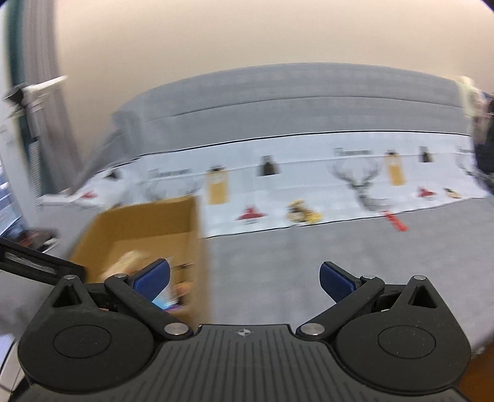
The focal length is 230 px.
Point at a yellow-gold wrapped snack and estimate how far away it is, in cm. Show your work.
Pixel: (303, 212)
Endpoints: (288, 212), (317, 212)
Span in the image = 317 - 288 = 29 px
Actual span ~ 8.8 cm
Depth = focal length * actual span / span in the image = 230 * 8.8 / 29 = 69.8 cm
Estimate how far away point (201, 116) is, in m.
0.705
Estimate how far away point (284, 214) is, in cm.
67.1
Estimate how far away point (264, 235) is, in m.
0.613
